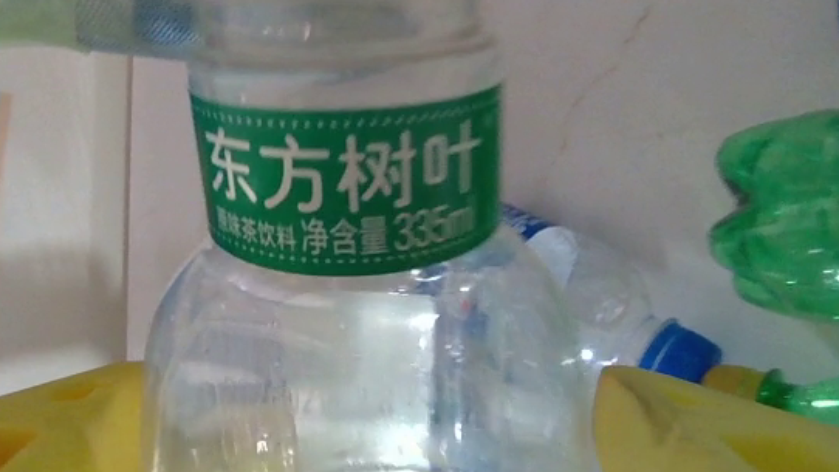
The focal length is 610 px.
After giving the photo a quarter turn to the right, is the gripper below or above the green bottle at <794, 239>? Above.
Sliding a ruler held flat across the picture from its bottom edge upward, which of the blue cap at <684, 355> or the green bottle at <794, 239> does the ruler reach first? The blue cap.
